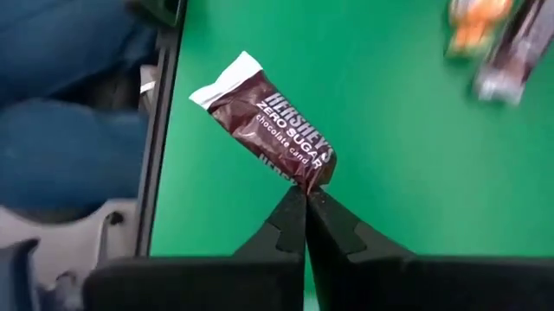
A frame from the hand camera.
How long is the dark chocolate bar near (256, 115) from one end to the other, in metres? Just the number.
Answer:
0.057
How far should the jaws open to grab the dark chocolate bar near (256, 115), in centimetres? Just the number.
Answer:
2.3
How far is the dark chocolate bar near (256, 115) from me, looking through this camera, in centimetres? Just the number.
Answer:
10.3
